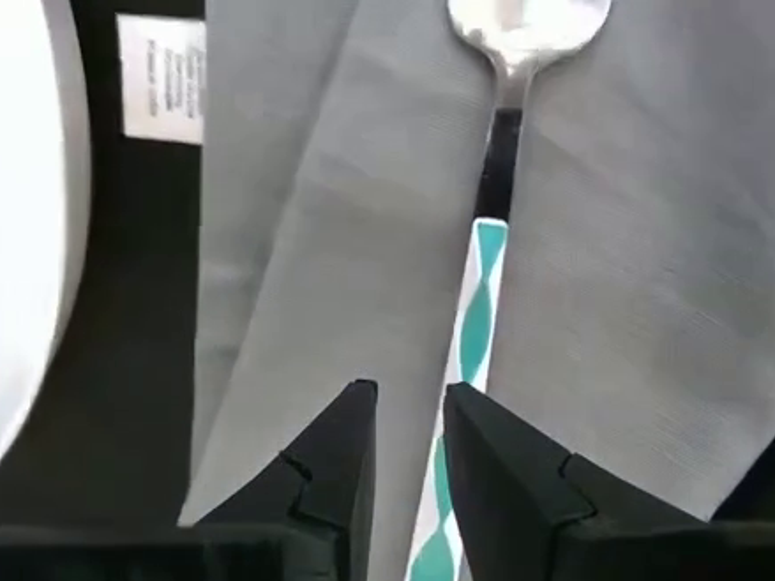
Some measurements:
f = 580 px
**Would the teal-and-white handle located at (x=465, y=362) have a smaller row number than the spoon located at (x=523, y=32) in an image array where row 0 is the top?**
no

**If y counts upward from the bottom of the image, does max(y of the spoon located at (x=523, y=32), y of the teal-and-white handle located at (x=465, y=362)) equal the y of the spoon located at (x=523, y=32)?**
yes

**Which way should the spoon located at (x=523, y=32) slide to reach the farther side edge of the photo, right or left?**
left

